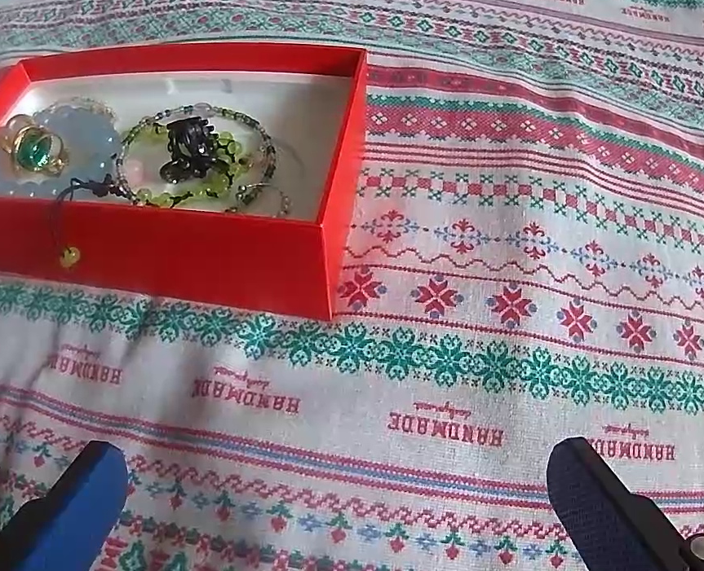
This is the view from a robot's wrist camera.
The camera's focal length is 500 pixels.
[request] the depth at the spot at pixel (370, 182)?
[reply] Approx. 22.1 cm.
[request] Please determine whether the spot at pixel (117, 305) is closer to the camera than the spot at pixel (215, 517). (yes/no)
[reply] No.
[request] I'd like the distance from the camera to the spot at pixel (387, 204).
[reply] Approx. 21.3 cm.
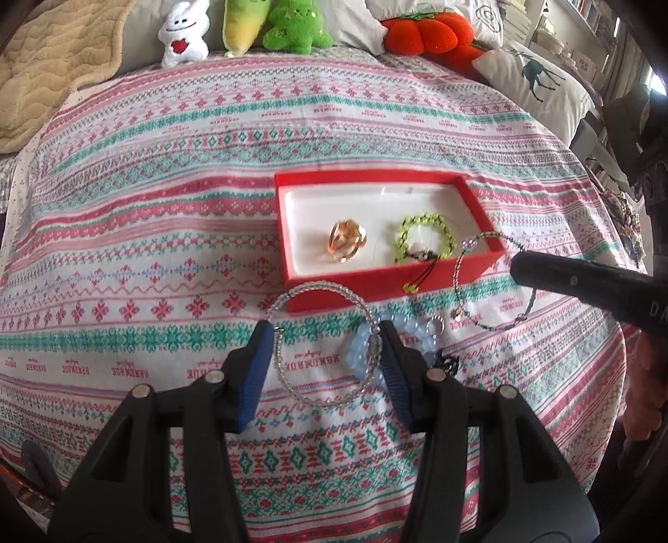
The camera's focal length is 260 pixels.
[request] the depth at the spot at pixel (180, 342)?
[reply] Approx. 15.2 cm.
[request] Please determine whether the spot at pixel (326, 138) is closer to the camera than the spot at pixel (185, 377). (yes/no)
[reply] No.
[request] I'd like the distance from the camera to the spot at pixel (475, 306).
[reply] Approx. 21.0 cm.
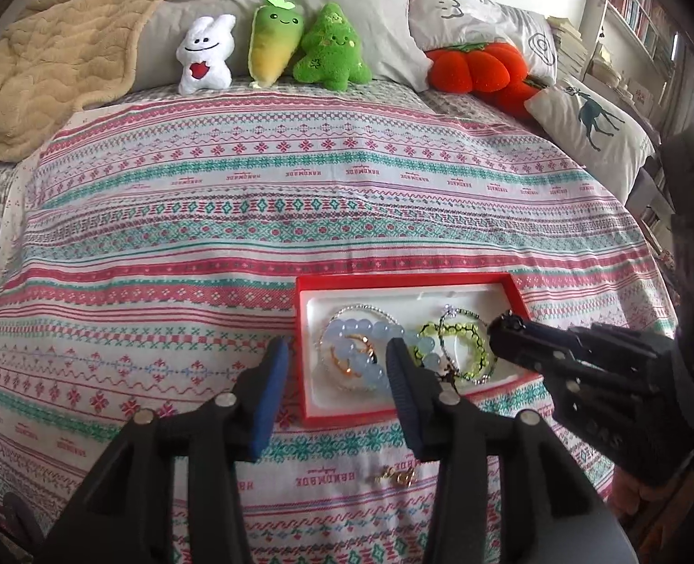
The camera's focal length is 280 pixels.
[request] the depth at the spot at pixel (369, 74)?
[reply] Approx. 48.6 cm.
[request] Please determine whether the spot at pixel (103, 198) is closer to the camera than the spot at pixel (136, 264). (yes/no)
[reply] No.
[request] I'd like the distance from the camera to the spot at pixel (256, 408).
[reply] Approx. 7.3 cm.
